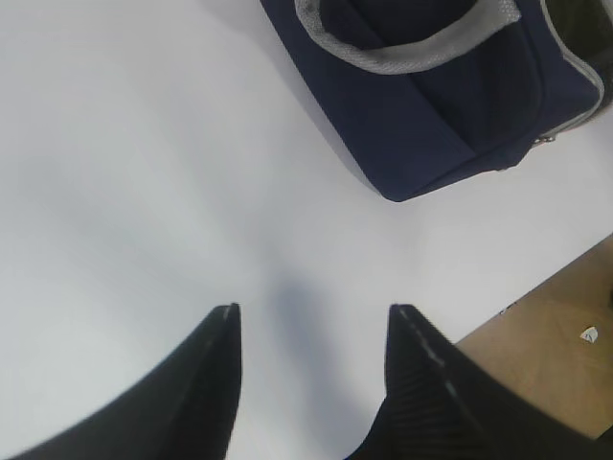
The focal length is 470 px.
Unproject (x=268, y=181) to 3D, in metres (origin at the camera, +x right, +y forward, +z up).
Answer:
(-0.022, 0.268, 0.019)

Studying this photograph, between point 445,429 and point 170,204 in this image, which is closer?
point 445,429

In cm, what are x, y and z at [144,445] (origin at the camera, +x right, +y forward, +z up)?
(-2.2, 6.3, -3.1)

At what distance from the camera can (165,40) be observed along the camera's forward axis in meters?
0.253

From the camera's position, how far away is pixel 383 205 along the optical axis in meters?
0.288

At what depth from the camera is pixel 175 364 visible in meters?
0.087

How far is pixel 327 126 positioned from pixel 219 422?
0.684 ft

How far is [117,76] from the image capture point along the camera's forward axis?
0.804 feet

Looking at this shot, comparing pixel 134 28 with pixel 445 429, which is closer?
pixel 445 429

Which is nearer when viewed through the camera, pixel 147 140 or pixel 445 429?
pixel 445 429

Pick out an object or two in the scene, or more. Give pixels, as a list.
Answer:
- bag [432, 115]

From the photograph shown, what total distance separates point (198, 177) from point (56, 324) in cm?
10.0

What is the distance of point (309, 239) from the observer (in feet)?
0.903

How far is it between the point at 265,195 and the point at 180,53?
0.089 meters

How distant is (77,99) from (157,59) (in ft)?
0.149

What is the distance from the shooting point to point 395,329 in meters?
0.109

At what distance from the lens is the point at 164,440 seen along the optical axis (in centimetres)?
6.4

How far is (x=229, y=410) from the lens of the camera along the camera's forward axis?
105 mm
